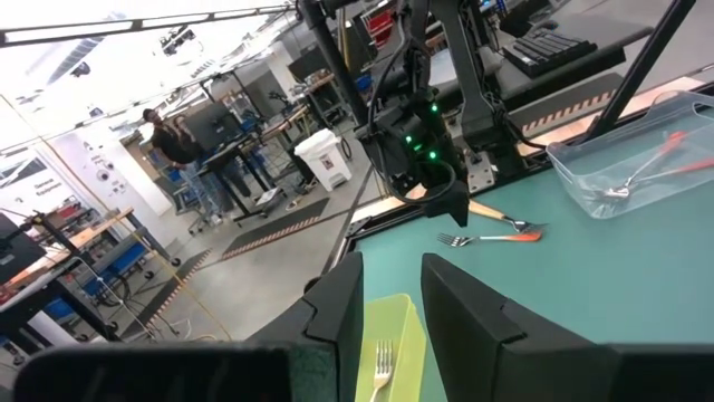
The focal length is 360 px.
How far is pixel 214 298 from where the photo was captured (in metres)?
3.34

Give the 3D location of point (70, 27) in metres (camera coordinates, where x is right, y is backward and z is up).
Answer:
(-3.094, -3.821, 1.892)

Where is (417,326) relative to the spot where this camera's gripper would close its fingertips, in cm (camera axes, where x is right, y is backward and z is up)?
(6.1, -33.5, -13.1)

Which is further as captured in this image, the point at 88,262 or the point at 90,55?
the point at 90,55

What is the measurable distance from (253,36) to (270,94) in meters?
0.88

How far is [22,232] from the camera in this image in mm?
2683

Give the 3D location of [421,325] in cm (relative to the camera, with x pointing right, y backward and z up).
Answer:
(8.3, -48.9, -16.4)

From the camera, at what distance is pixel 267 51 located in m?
5.48

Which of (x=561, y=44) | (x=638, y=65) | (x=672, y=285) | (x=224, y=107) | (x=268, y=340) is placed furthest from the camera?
(x=224, y=107)

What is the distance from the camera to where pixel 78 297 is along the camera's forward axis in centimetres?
298.8

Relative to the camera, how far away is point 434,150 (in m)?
0.49

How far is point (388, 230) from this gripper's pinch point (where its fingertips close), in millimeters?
667

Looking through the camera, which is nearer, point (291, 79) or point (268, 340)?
point (268, 340)

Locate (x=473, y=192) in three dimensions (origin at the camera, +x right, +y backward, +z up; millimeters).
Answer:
(221, -703, 23)

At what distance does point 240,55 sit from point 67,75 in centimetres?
219.1

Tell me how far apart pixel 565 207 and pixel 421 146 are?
25.5 cm

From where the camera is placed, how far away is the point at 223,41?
525.4cm

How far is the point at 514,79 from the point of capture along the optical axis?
1.00 m

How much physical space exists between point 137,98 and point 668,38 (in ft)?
19.07

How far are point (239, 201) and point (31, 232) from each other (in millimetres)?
2247

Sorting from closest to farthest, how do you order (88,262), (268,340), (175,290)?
(268,340), (88,262), (175,290)

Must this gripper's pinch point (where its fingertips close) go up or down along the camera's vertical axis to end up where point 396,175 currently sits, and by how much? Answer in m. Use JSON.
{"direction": "up", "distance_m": 0.058}

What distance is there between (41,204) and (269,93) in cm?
324.1

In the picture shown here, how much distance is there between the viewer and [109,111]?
15.956 feet

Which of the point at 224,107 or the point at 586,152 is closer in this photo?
the point at 586,152

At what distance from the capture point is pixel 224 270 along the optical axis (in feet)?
12.49

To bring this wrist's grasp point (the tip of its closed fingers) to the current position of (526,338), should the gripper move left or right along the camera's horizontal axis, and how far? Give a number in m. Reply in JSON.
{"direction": "right", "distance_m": 0.017}
